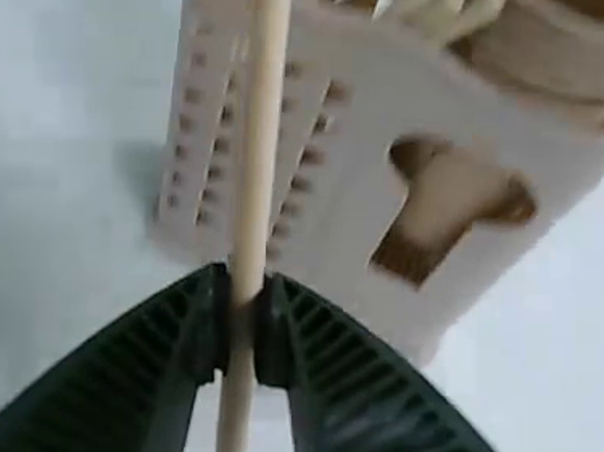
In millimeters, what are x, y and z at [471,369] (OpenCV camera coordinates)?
(75, 64, 330)

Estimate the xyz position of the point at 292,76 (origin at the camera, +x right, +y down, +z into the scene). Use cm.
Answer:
(-0.3, -4.5, 21.5)

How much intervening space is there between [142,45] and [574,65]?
0.258 metres

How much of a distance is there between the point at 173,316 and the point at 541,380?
0.852ft

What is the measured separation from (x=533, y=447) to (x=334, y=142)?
0.172 meters

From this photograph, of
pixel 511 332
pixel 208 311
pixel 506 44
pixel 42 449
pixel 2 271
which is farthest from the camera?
pixel 511 332

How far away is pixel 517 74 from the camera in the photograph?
0.624 feet

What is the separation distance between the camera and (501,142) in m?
0.208

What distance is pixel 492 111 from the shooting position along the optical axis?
0.654ft

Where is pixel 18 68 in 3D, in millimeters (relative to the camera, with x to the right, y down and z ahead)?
(-141, -78, 354)

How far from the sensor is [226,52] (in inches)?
8.66

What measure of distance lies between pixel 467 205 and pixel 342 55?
71mm

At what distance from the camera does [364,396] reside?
102 millimetres

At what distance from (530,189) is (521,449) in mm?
143

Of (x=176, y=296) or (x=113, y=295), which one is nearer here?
(x=176, y=296)

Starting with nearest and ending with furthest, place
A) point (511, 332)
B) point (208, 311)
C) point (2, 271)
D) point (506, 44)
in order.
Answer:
1. point (208, 311)
2. point (506, 44)
3. point (2, 271)
4. point (511, 332)

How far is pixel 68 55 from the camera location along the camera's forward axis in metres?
0.367

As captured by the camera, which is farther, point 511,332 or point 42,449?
point 511,332

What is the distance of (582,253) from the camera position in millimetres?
382

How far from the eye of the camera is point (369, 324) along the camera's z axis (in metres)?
0.312

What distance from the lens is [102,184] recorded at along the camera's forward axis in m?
0.332

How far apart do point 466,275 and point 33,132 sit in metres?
0.208

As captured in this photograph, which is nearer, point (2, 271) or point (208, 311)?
point (208, 311)
